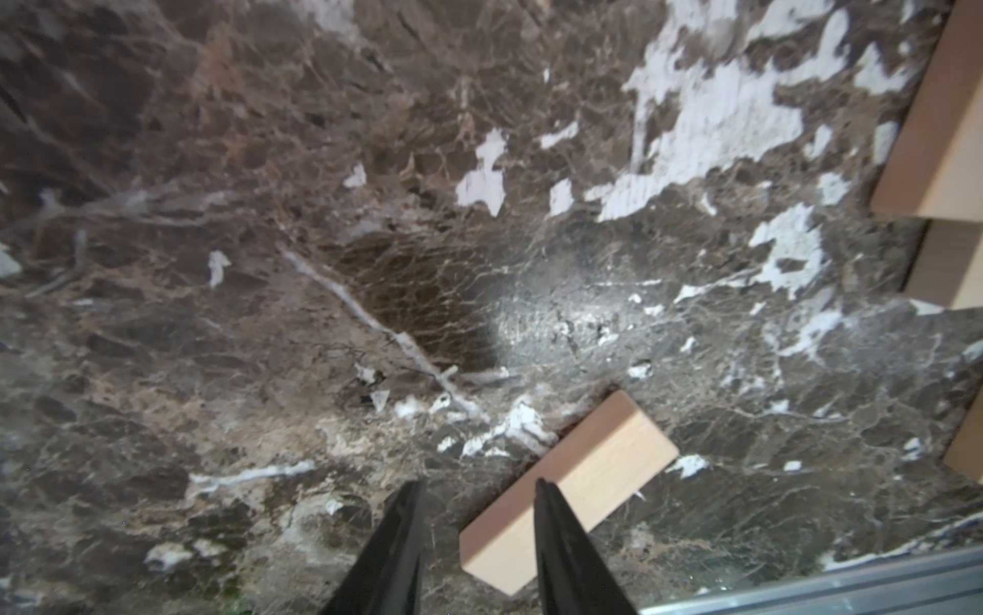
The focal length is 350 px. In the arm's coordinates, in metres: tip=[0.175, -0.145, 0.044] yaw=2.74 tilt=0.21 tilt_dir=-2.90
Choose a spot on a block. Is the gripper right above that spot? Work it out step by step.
Block: pixel (616, 449)
Spot straight below the gripper: (466, 420)
Error right in the image ≈ 0.051 m
Error up in the image ≈ -0.008 m
Image right, in the arm's axes = (cos(yaw), sin(yaw)) = (cos(2.74), sin(2.74)) = (-0.920, 0.391)
Image up, in the arm's axes = (-sin(yaw), cos(yaw)) = (-0.391, -0.920)
Move = error right × image right + error up × image up = 0.051 × (-0.920, 0.391) + (-0.008) × (-0.391, -0.920) = (-0.044, 0.027) m
Target = tip + move = (0.175, -0.145) + (-0.044, 0.027) = (0.131, -0.118) m
Distance to move = √((-0.044)² + 0.027²) = 0.052 m
Lined up (within 0.02 m)? 0.052 ≥ 0.02, so no
